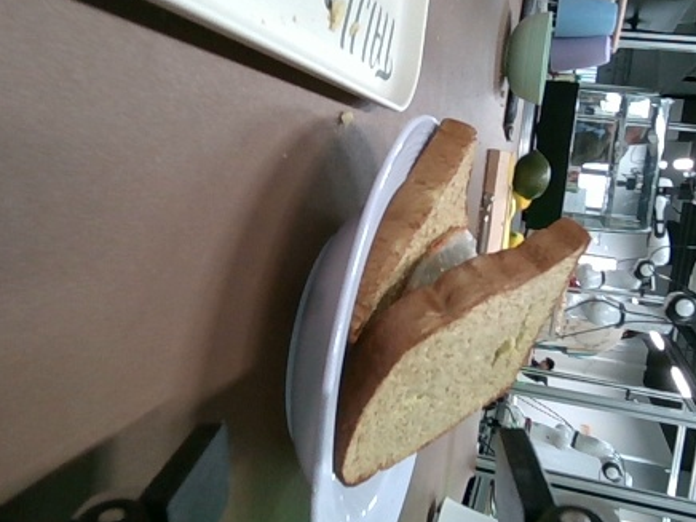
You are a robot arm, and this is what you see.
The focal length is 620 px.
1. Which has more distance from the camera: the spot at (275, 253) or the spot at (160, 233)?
spot at (275, 253)
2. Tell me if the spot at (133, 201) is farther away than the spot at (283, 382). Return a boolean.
false
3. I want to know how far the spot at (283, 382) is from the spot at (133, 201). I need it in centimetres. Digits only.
12.1
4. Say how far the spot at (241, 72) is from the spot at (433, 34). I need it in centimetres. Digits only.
26.7
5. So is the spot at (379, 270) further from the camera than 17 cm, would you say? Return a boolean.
true
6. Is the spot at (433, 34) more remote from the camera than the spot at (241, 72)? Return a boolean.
true
